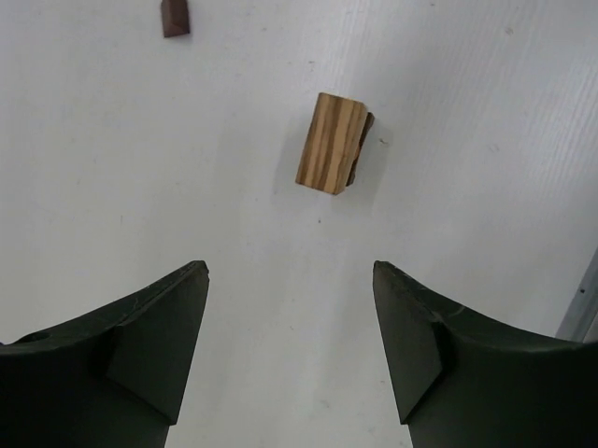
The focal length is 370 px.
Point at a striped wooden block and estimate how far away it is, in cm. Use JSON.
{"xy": [341, 121], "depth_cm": 22.5}
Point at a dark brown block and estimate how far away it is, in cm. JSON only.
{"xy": [179, 28], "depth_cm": 32.3}
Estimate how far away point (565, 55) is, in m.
0.261
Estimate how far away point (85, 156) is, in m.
0.383
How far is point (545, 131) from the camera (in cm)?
27.3
